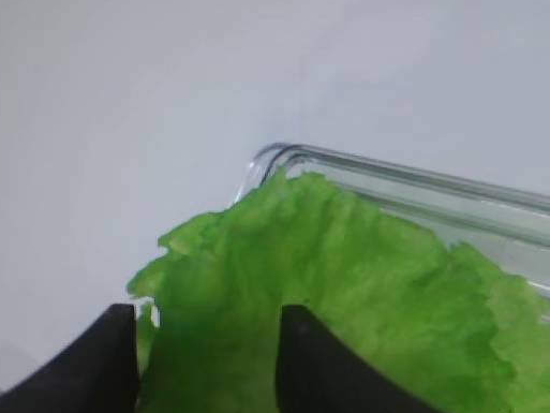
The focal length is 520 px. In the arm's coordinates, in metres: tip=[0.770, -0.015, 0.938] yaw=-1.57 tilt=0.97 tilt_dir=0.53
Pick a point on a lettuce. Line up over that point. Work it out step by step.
Lettuce: at (336, 319)
Where the gripper would land: (214, 382)
Gap right in the picture ≈ 0.016 m
Gap up in the picture ≈ 0.022 m
Picture right, in the arm's axes = (cos(yaw), sin(yaw)) = (cos(-1.57), sin(-1.57)) = (0.001, -1.000)
Picture up, in the arm's axes = (-sin(yaw), cos(yaw)) = (1.000, 0.001)
Move = gap right · picture right + gap up · picture up = 0.016 · (0.001, -1.000) + 0.022 · (1.000, 0.001) = (0.022, -0.016) m
New position = tip + move = (0.770, -0.015) + (0.022, -0.016) = (0.792, -0.031) m
Length of the move = √(0.022² + (-0.016)²) = 0.027 m
Lined up before moving (within 0.02 m)? 0.027 ≥ 0.02, so no
